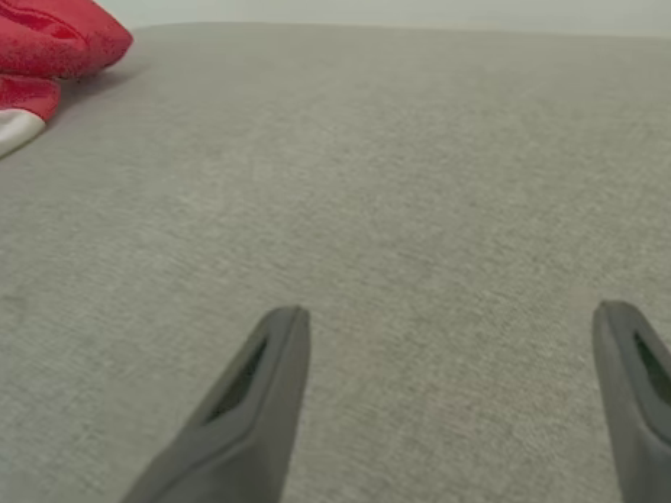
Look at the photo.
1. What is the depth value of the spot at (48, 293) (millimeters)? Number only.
240
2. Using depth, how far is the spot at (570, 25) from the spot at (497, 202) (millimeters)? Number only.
365
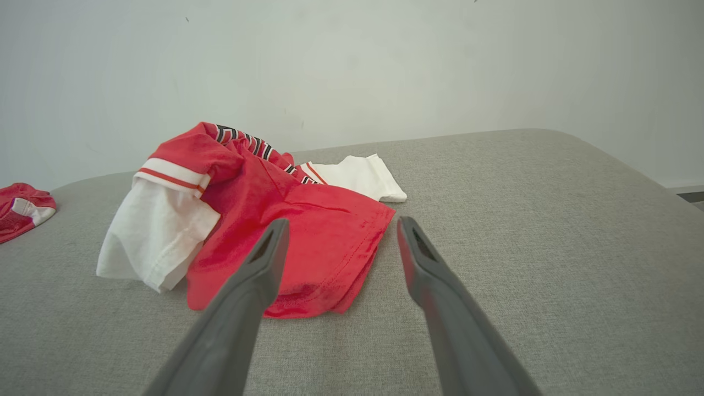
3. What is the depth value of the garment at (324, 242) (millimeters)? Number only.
223
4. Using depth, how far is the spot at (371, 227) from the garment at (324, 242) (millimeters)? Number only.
42
